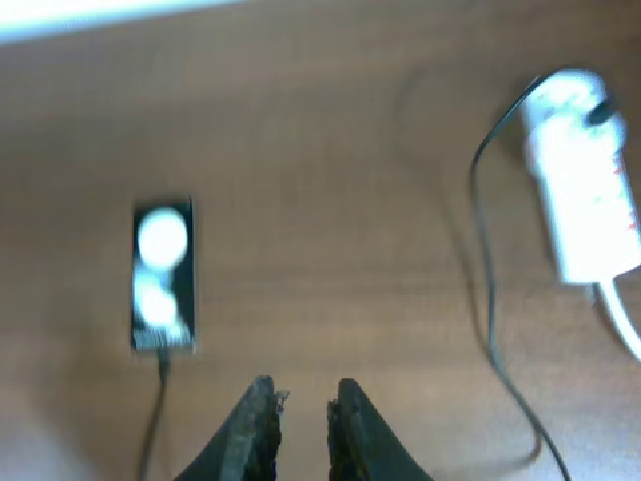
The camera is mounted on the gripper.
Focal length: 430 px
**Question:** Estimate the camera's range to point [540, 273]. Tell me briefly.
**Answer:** Seen from the camera, point [540, 273] lies at a depth of 41.3 cm.

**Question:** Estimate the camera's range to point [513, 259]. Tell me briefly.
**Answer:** Seen from the camera, point [513, 259] lies at a depth of 41.9 cm.

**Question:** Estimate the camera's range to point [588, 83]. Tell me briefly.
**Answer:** Seen from the camera, point [588, 83] lies at a depth of 46.1 cm.

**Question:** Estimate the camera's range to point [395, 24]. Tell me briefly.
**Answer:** Seen from the camera, point [395, 24] lies at a depth of 50.5 cm.

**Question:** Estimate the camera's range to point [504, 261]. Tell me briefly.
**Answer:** Seen from the camera, point [504, 261] lies at a depth of 41.9 cm.

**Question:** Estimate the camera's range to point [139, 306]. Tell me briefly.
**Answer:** Seen from the camera, point [139, 306] lies at a depth of 44.2 cm.

